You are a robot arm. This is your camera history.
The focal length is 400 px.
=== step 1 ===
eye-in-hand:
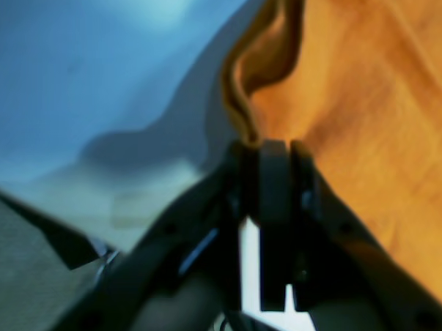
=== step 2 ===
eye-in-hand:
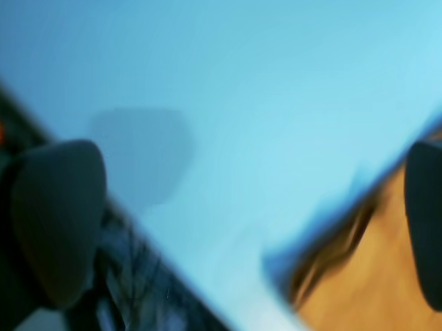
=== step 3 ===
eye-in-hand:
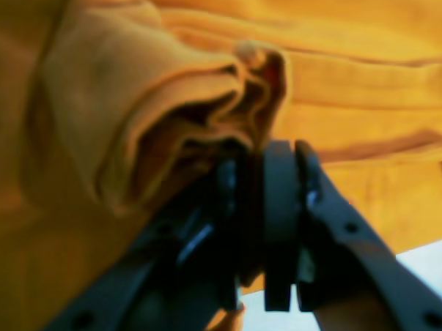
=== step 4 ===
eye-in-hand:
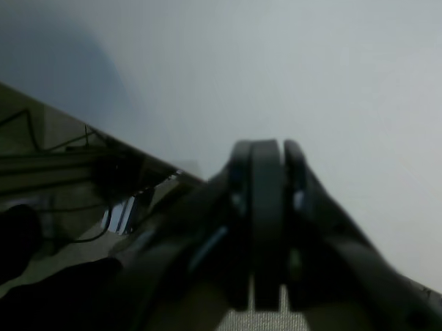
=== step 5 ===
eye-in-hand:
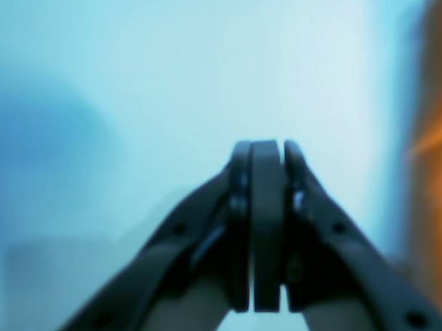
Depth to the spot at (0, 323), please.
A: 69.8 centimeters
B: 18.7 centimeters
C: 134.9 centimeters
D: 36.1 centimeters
B
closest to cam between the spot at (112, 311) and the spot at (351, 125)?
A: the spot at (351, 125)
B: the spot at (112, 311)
B
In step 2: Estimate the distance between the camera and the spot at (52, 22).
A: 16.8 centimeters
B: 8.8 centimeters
A
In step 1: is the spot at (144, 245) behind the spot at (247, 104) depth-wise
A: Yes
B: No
B
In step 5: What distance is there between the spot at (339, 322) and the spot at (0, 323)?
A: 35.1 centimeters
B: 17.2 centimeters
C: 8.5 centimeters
B
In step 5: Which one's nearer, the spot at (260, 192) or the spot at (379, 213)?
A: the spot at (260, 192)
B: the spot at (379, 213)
A
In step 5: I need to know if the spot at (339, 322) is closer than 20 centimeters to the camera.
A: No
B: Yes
B
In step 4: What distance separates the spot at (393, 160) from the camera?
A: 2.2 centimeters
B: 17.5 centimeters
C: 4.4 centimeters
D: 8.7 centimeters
B
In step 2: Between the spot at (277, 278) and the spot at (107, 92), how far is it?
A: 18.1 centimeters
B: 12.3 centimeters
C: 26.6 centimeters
B
